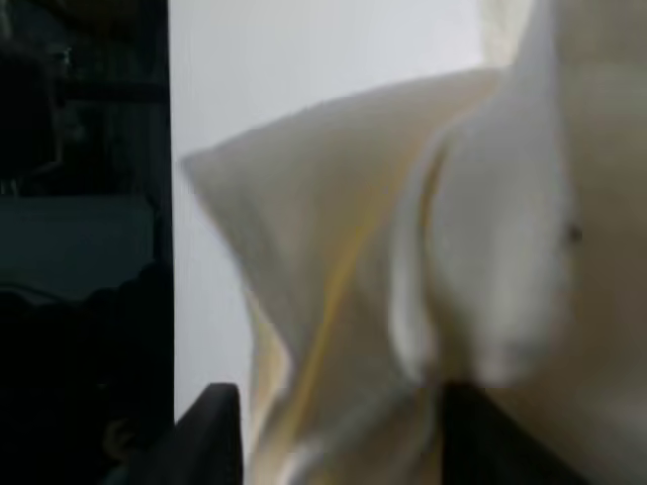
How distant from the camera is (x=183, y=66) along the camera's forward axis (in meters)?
0.386

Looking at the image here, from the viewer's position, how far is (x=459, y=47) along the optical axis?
6.72 inches

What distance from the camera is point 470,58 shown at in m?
0.168

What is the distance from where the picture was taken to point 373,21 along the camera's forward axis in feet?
0.672

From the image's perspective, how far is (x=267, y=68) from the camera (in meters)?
0.281

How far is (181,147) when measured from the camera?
1.347 feet
